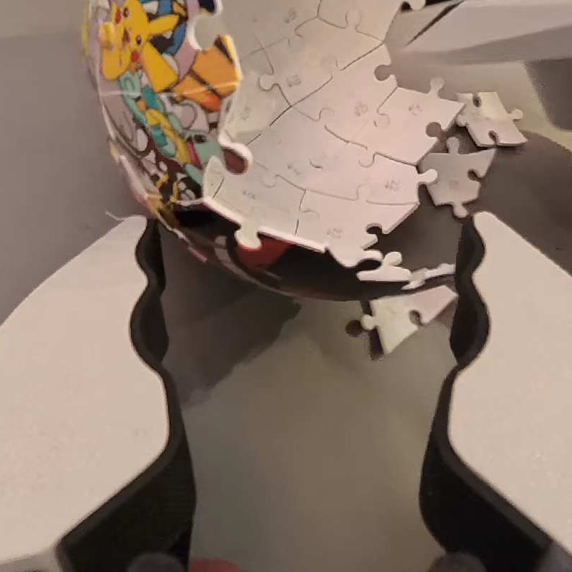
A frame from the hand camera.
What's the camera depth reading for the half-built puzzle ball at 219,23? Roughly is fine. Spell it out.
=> ninety-five millimetres
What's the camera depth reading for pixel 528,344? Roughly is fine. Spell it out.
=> eighty-seven millimetres
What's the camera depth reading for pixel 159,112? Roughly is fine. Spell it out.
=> one hundred seven millimetres
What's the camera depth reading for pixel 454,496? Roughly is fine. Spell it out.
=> seventy millimetres
